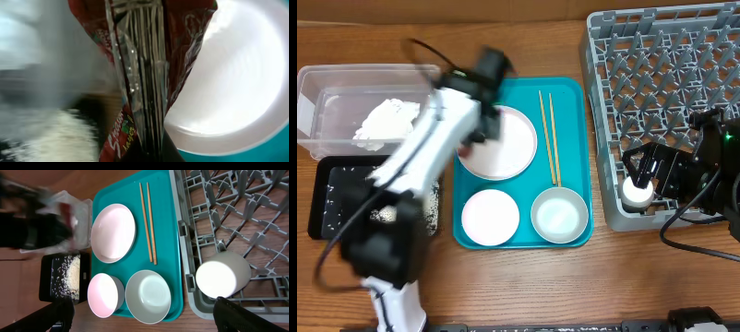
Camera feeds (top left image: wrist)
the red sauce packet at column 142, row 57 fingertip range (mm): 51
